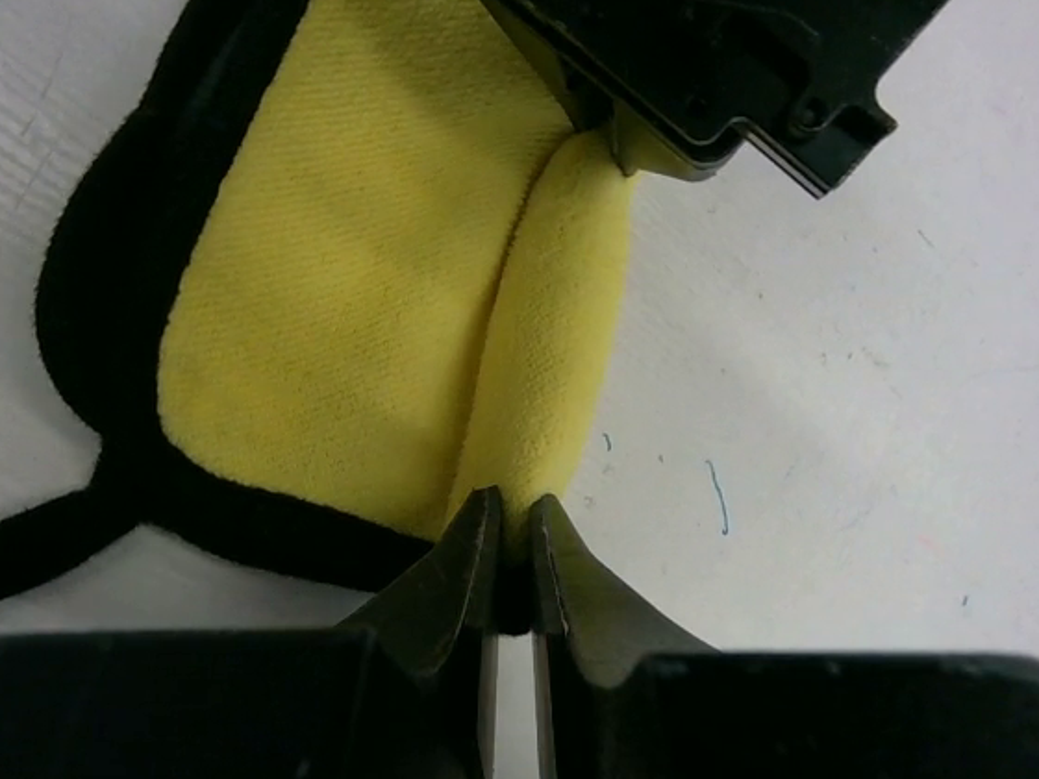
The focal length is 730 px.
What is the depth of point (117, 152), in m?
0.147
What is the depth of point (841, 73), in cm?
9.6
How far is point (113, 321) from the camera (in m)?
0.147
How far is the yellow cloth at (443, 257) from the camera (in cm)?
16.5
